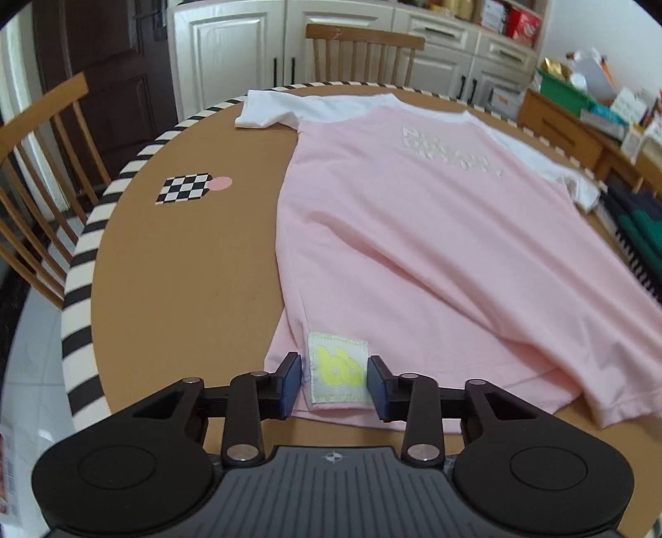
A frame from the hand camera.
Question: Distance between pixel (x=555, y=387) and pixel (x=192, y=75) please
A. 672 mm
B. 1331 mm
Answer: B.

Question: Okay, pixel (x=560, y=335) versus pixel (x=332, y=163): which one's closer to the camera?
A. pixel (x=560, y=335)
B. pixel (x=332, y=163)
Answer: A.

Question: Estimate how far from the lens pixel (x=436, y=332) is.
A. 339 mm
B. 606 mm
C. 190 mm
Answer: C.

